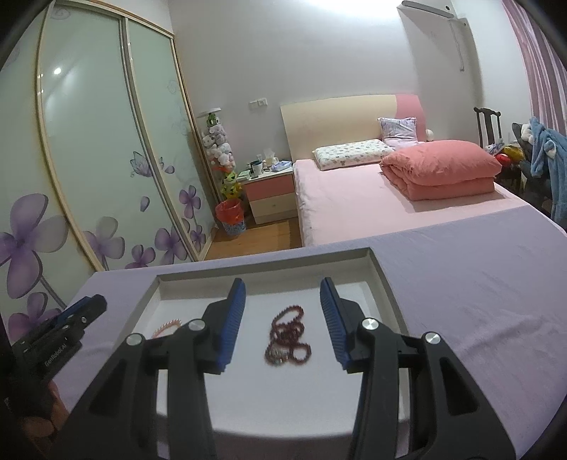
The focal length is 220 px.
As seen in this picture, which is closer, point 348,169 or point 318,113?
point 348,169

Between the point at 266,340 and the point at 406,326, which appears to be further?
the point at 266,340

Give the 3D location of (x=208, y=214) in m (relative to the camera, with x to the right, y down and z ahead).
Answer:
(-0.717, -0.156, 2.016)

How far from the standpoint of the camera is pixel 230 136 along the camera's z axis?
1.959 meters

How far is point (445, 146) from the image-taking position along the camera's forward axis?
0.906 meters

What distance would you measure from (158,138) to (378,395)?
1736 millimetres

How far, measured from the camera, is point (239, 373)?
179 millimetres

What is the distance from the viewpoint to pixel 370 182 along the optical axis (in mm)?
1266

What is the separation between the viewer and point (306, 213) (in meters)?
1.117

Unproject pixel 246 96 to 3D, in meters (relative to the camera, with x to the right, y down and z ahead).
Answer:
(-0.339, -1.271, 1.765)

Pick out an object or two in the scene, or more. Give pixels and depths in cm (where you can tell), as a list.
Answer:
- pink pearl bracelet (166, 325)
- tray (384, 283): 20.9 cm
- lilac cloth (478, 289)
- dark red bead string (288, 335)

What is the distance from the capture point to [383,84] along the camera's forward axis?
1615 mm

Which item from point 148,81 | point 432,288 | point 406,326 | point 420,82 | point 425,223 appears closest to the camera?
point 406,326

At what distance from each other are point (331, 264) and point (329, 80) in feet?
6.715

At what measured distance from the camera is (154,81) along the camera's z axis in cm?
119.6

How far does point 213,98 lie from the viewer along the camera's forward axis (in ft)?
5.791

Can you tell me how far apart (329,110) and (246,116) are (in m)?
0.787
